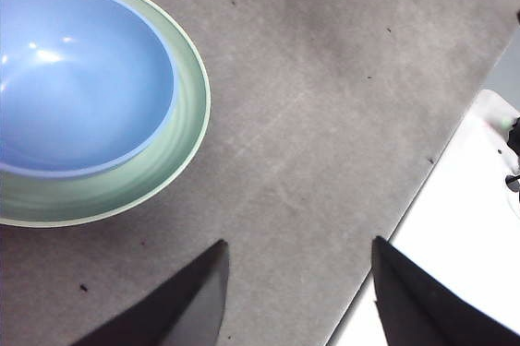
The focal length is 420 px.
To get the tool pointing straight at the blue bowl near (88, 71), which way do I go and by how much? left: 14.7 cm, up: 2.0 cm
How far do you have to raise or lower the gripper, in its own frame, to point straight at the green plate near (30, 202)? down: 3.7 cm
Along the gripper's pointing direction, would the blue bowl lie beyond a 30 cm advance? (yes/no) no
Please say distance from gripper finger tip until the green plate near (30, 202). ~18.4 cm
